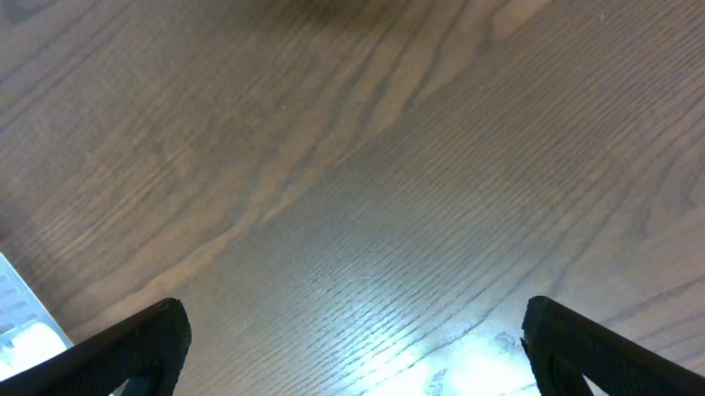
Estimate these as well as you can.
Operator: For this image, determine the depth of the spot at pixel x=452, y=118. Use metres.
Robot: 0.262 metres
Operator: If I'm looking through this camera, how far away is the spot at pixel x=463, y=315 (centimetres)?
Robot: 27.9 centimetres
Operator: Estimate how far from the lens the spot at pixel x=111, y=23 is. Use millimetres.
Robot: 277 millimetres
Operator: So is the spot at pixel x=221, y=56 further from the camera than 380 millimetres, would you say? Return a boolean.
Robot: False
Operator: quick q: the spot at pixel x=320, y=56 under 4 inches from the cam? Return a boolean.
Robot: False
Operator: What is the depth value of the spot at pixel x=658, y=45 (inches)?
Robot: 9.6 inches
